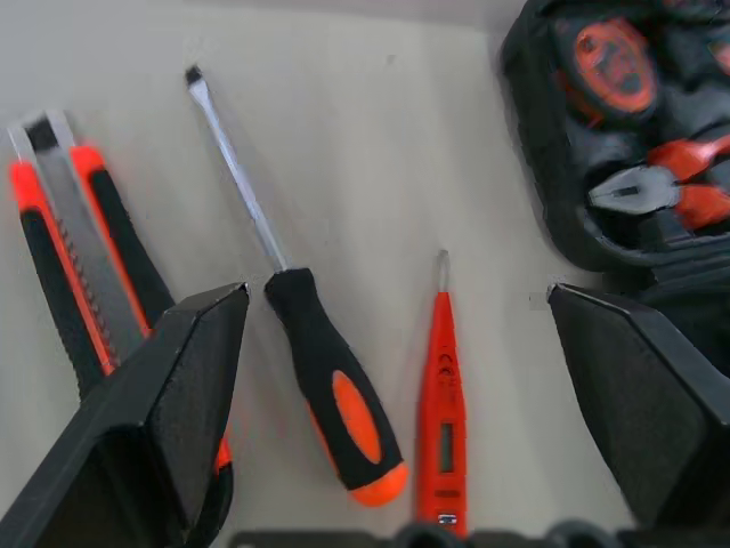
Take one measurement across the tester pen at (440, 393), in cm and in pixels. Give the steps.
True size ≈ 1.7 cm
Edges: (419, 393), (463, 393)
Size in pixels = 463 − 419 = 44 px
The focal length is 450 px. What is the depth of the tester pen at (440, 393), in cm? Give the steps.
Distance from the camera = focal length × true size / size in pixels = 450 × 1.7 / 44 = 17.4 cm
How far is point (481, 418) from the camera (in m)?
0.187
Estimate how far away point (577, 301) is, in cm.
9.4
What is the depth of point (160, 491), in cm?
6.4
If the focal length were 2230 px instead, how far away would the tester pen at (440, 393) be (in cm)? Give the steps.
Distance from the camera = focal length × true size / size in pixels = 2230 × 1.7 / 44 = 86.2 cm
